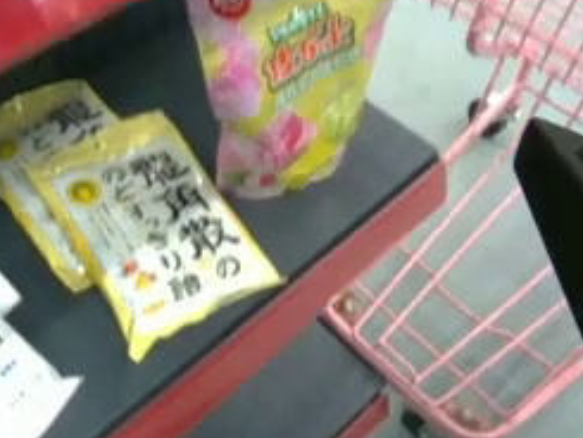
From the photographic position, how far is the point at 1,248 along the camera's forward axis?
1.933 feet

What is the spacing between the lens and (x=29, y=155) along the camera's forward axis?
0.622 meters

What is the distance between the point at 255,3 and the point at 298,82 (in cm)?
7.6

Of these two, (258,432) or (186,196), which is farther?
(258,432)

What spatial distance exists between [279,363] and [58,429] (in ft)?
1.703

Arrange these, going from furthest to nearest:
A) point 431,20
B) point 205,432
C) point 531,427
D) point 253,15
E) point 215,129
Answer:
1. point 431,20
2. point 531,427
3. point 205,432
4. point 215,129
5. point 253,15

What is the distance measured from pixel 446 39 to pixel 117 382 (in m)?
1.225

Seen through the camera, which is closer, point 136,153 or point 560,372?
point 136,153

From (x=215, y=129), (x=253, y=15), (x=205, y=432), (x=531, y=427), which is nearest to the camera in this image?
(x=253, y=15)

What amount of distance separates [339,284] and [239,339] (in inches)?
4.44

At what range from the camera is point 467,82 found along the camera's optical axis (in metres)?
1.537

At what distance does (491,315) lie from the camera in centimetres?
113.3

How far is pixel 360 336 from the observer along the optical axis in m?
1.027

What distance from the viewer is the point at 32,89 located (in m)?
0.673

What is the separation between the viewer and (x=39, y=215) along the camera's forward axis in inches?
23.52

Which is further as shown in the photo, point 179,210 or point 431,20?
point 431,20

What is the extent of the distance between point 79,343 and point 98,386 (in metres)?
0.036

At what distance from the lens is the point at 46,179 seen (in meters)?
0.604

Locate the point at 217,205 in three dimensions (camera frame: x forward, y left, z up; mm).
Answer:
(623, 60, 10)

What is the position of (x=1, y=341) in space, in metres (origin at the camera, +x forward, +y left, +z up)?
(0.517, 0.198, -0.085)

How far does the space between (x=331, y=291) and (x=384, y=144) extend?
0.146m

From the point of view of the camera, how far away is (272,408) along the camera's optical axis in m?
0.985

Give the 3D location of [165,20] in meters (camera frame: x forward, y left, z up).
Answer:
(0.748, 0.123, 0.193)
